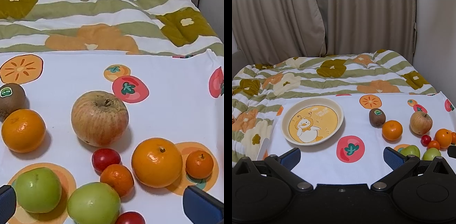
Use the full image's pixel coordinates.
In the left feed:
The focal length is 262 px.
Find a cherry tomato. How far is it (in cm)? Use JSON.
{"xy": [105, 159], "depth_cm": 31.5}
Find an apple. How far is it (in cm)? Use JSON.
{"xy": [99, 117], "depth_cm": 30.6}
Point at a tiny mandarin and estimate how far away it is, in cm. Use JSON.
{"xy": [199, 164], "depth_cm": 30.7}
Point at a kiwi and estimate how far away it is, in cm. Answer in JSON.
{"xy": [8, 99], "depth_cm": 35.5}
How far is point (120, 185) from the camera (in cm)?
28.6
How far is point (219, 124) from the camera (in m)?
0.360
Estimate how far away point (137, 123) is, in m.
0.380
